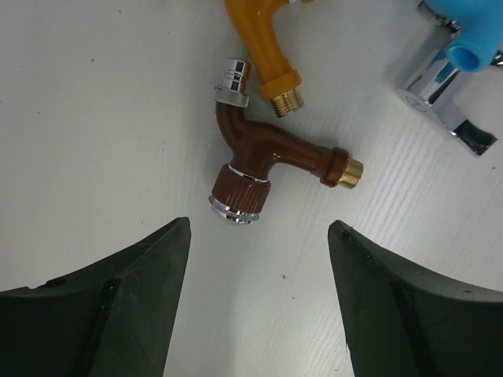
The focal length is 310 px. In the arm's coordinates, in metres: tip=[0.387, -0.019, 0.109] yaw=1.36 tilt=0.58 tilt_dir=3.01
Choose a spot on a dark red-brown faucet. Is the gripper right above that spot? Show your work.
Dark red-brown faucet: pixel (261, 145)
Where the gripper would land: (263, 192)
Error right in the picture ≈ -0.001 m
Error up in the picture ≈ 0.030 m
Picture right, in the arm's axes = (cos(yaw), sin(yaw)) = (cos(1.36), sin(1.36)) = (0.209, 0.978)
Picture up, in the arm's axes = (-sin(yaw), cos(yaw)) = (-0.978, 0.209)
Move = error right · picture right + error up · picture up = -0.001 · (0.209, 0.978) + 0.030 · (-0.978, 0.209) = (-0.030, 0.005) m
Target = tip + move = (0.387, -0.019) + (-0.030, 0.005) = (0.357, -0.014) m
Distance to move = √((-0.030)² + 0.005²) = 0.030 m
Lined up (within 0.02 m)? 0.030 ≥ 0.02, so no
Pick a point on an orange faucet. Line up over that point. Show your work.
Orange faucet: pixel (250, 15)
Where the gripper would land: (263, 192)
Error right in the picture ≈ -0.007 m
Error up in the picture ≈ 0.106 m
Picture right, in the arm's axes = (cos(yaw), sin(yaw)) = (cos(1.36), sin(1.36)) = (0.209, 0.978)
Picture up, in the arm's axes = (-sin(yaw), cos(yaw)) = (-0.978, 0.209)
Move = error right · picture right + error up · picture up = -0.007 · (0.209, 0.978) + 0.106 · (-0.978, 0.209) = (-0.105, 0.015) m
Target = tip + move = (0.387, -0.019) + (-0.105, 0.015) = (0.282, -0.004) m
Distance to move = √((-0.105)² + 0.015²) = 0.106 m
Lined up before moving (within 0.02 m)? 0.106 ≥ 0.02, so no
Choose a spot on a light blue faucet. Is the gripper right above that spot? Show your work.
Light blue faucet: pixel (472, 51)
Where the gripper would land: (263, 192)
Error right in the picture ≈ 0.102 m
Error up in the picture ≈ 0.081 m
Picture right, in the arm's axes = (cos(yaw), sin(yaw)) = (cos(1.36), sin(1.36)) = (0.209, 0.978)
Picture up, in the arm's axes = (-sin(yaw), cos(yaw)) = (-0.978, 0.209)
Move = error right · picture right + error up · picture up = 0.102 · (0.209, 0.978) + 0.081 · (-0.978, 0.209) = (-0.058, 0.117) m
Target = tip + move = (0.387, -0.019) + (-0.058, 0.117) = (0.329, 0.098) m
Distance to move = √((-0.058)² + 0.117²) = 0.131 m
Lined up (within 0.02 m)? 0.131 ≥ 0.02, so no
